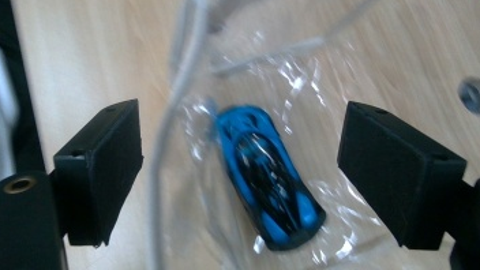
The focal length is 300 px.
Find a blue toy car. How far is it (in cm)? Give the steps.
Position in the image: (287, 213)
Edge pixels: (226, 109), (302, 242)
Span in pixels = sqrt((302 - 226)^2 + (242 - 109)^2) = 153 px
True span: about 14.8 cm
Distance from the camera = focal length * true span / span in pixels = 300 * 14.8 / 153 = 29.0 cm
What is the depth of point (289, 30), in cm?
36.5
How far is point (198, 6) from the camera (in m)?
0.36
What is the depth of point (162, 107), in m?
0.33
